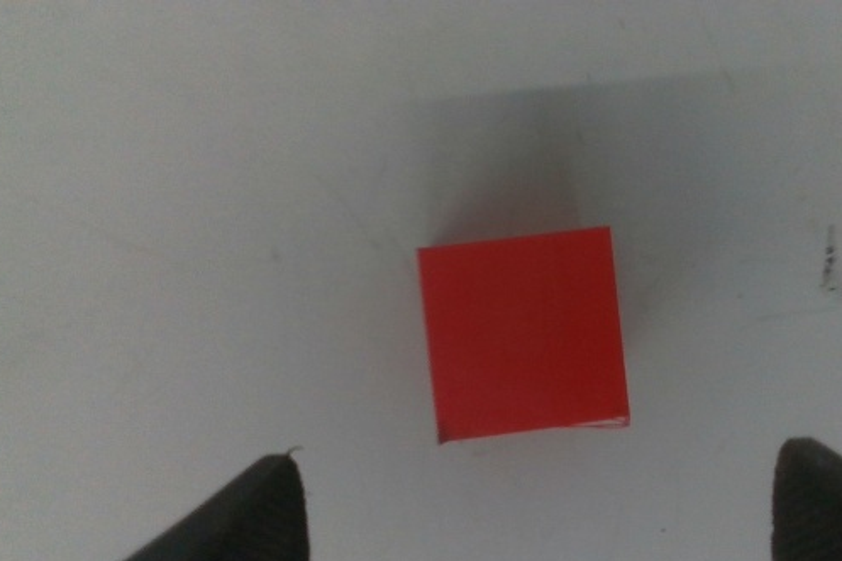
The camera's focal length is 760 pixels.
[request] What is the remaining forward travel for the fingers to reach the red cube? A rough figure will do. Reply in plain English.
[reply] Ignoring sideways offset, the red cube is ahead of the fingertips along the tool axis by 3 inches.
